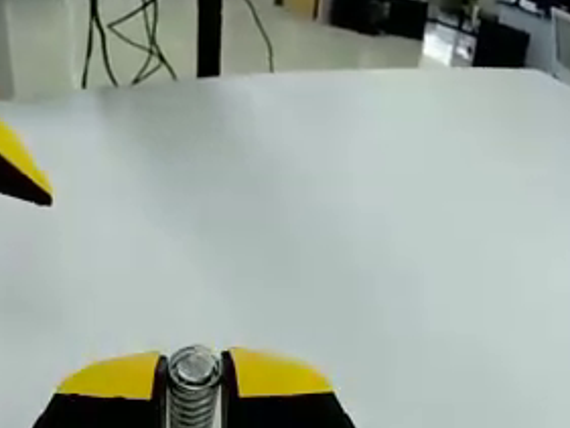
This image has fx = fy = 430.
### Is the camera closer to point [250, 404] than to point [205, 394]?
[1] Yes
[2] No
1

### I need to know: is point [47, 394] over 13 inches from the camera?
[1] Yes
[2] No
2

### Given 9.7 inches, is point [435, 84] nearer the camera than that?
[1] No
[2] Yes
1

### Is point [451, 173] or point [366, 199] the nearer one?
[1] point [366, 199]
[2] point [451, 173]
1

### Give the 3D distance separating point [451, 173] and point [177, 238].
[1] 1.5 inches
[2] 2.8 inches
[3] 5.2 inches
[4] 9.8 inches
4

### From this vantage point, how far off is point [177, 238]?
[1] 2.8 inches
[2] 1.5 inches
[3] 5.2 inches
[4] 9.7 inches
4

